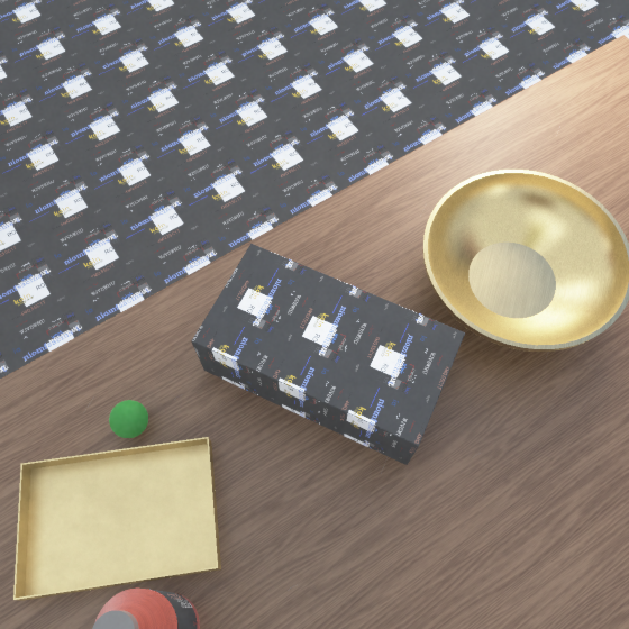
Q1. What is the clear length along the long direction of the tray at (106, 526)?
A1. about 18.8 centimetres

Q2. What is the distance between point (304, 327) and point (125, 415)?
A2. about 20.5 centimetres

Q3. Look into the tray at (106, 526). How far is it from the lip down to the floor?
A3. about 2.1 centimetres

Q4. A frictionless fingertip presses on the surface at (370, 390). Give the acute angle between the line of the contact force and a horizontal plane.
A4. about 90°

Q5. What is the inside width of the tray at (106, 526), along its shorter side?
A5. about 12.5 centimetres

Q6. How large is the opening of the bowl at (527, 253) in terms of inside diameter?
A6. about 22.2 centimetres

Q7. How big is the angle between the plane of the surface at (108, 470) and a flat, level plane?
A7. about 0°

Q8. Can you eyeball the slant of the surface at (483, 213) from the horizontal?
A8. about 38°

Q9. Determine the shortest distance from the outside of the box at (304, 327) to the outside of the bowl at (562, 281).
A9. about 2.1 centimetres

